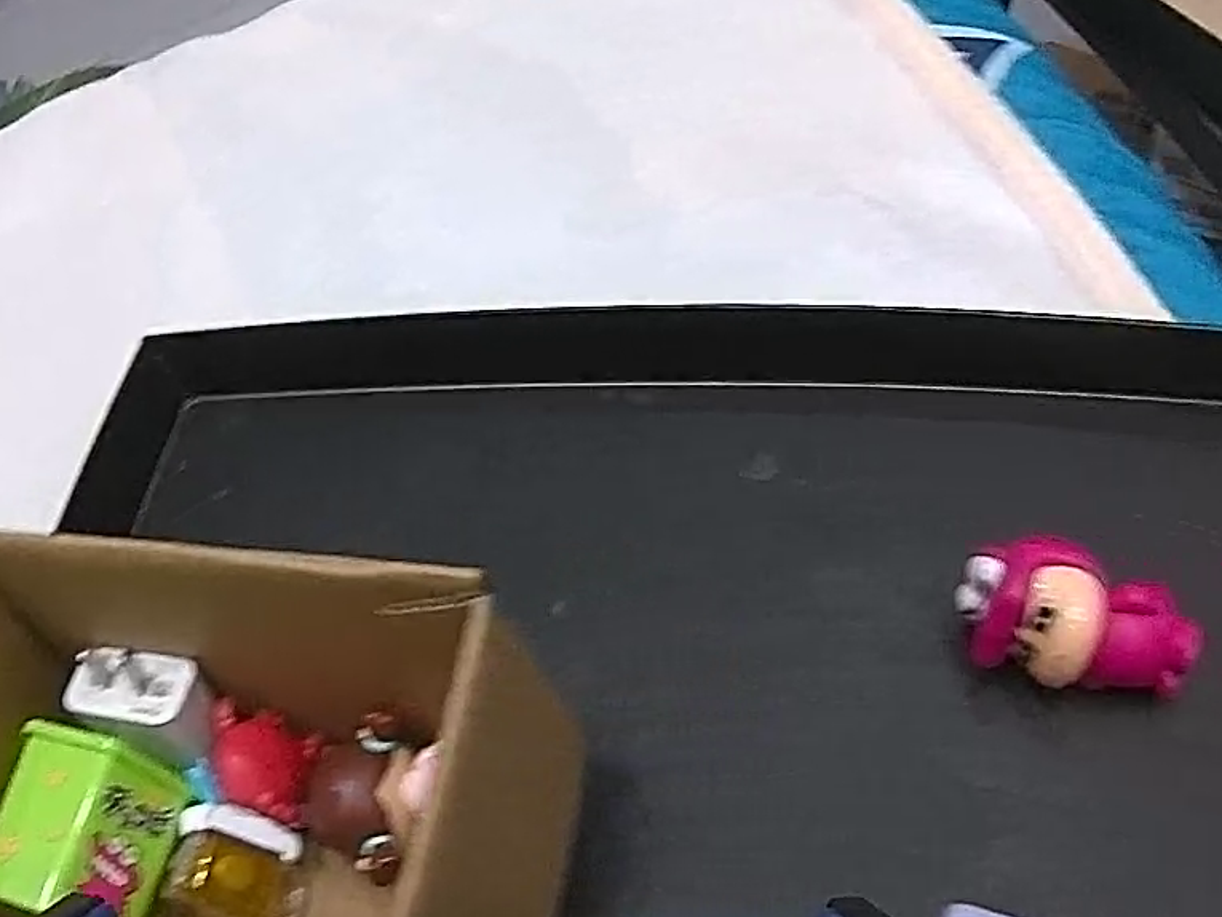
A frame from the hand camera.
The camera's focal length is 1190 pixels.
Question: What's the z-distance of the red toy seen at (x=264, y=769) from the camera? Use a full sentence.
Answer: The camera sees the red toy seen at (x=264, y=769) at a depth of 30.1 centimetres.

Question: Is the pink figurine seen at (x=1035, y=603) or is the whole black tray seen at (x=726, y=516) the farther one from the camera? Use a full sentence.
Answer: Of the pair the pink figurine seen at (x=1035, y=603) and the whole black tray seen at (x=726, y=516), the one farther out is the whole black tray.

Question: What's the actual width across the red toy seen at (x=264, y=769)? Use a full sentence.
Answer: The red toy seen at (x=264, y=769) measures 2.5 centimetres across.

